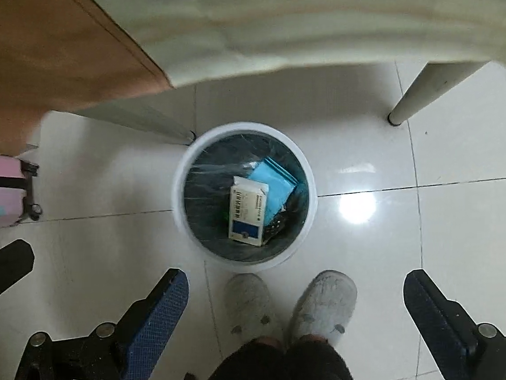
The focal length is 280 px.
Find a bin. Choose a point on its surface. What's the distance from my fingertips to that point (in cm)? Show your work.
Where the fingertips would meet: at (296, 271), depth ≈ 12.9 cm
Bin: at (245, 199), depth ≈ 49.5 cm
Ahead = object depth - fingertip depth = 49.5 - 12.9 = 36.6 cm
Right of the fingertips ≈ -9.0 cm
Down from the fingertips ≈ -2.9 cm
Distance = sqrt(ahead^2 + right^2 + down^2) = sqrt(36.6^2 + (-9.0)^2 + (-2.9)^2) = 37.8 cm
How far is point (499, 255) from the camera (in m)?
0.650
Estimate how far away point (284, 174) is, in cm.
49.1
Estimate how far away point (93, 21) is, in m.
0.123
